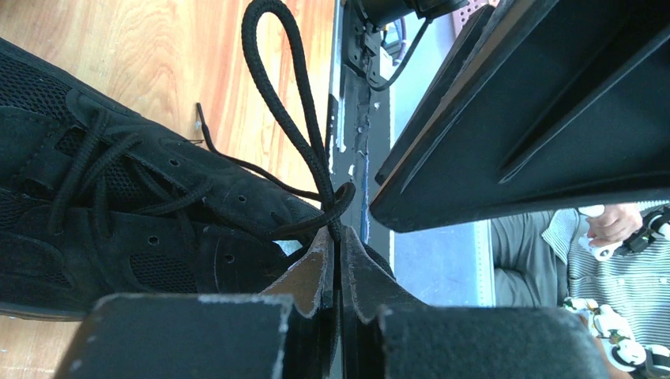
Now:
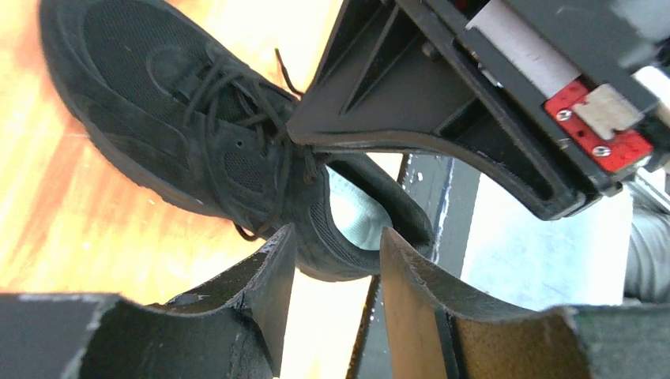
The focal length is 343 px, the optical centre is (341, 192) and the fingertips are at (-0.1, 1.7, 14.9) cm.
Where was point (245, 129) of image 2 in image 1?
[159, 220]
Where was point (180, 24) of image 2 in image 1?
[8, 66]
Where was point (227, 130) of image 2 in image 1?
[129, 226]
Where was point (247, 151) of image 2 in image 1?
[167, 248]
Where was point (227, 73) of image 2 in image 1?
[114, 141]
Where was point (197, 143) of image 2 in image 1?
[79, 252]
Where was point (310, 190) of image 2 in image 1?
[264, 280]
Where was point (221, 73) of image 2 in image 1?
[104, 142]
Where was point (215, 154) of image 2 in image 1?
[114, 260]
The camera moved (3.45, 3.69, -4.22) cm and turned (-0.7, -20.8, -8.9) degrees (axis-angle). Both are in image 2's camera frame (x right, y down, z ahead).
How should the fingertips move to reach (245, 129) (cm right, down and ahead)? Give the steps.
In image 1: (159, 220)
Lens distortion: small
Corrected for the turn = (159, 220) rotated by (0.7, 20.8, 8.9) degrees = (296, 197)
Disparity in y = 197 - 129 = 68 px
Pixels from centre = 197 - 192 = 5 px
Depth = (focal length * move down - pixels from centre * move ahead) / disparity = (343 * 3.69 - 5 * (-4.22)) / 68 = (1265.67 - (-21.1)) / 68 = 1286.77 / 68 = 18.9 cm
Right of the camera = (x - centre x) * depth / focal length = (245 - 341) * 18.9 / 343 = -5.3 cm
Down from the camera = (y - centre y) * depth / focal length = (129 - 192) * 18.9 / 343 = -3.5 cm
From the fingertips = (right, down, depth) - fingertips = (-5.3, -3.5, 18.9) - (-0.1, 1.7, 14.9) = (-5.2, -5.2, 4.0) cm
Would closing now pinch that exact spot? no
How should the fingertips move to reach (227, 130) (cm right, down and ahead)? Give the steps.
In image 1: (129, 226)
Lens distortion: small
Corrected for the turn = (129, 226) rotated by (0.7, 20.8, 8.9) degrees = (273, 198)
Disparity in y = 198 - 130 = 68 px
Pixels from centre = 198 - 192 = 6 px
Depth = (focal length * move down - pixels from centre * move ahead) / disparity = (343 * 3.69 - 6 * (-4.22)) / 68 = (1265.67 - (-25.32)) / 68 = 1290.99 / 68 = 19.0 cm
Right of the camera = (x - centre x) * depth / focal length = (227 - 341) * 19.0 / 343 = -6.3 cm
Down from the camera = (y - centre y) * depth / focal length = (130 - 192) * 19.0 / 343 = -3.4 cm
From the fingertips = (right, down, depth) - fingertips = (-6.3, -3.4, 19.0) - (-0.1, 1.7, 14.9) = (-6.2, -5.1, 4.1) cm
Would closing now pinch that exact spot? no
